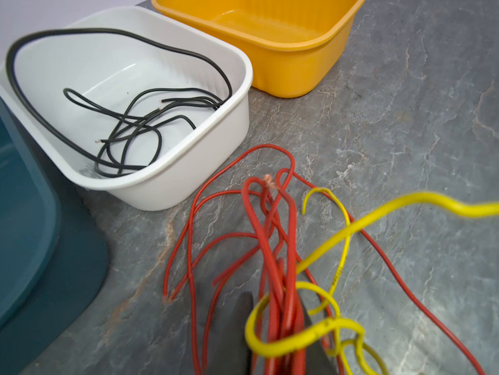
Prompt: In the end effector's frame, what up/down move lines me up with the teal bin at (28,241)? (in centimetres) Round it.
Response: The gripper should go 4 cm down.

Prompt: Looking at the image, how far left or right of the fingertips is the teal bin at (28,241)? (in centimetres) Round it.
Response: 20 cm left, roughly.

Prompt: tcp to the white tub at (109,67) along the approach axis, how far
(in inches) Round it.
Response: Close to 10 in.

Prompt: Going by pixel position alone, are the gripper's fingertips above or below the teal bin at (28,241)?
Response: In the picture, the gripper's fingertips are below the teal bin at (28,241).

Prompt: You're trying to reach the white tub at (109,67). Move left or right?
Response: The white tub at (109,67)? left.

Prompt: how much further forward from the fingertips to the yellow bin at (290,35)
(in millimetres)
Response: Approximately 316 mm.

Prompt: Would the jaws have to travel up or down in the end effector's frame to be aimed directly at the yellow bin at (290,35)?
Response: The gripper should go up.

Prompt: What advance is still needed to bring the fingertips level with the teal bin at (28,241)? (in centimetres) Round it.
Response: That'd be 8 cm.

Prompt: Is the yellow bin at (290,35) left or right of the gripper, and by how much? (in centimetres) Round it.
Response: It's 4 cm right.

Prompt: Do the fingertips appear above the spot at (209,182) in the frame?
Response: No.

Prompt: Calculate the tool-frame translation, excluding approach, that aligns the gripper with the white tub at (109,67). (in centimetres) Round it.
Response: Shift 20 cm left and 9 cm up.

